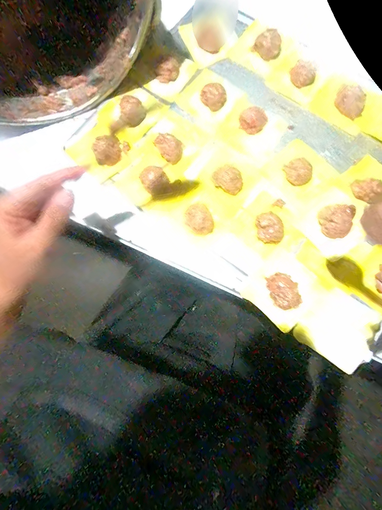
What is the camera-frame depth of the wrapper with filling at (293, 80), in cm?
35.8
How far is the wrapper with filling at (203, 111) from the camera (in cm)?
35.3
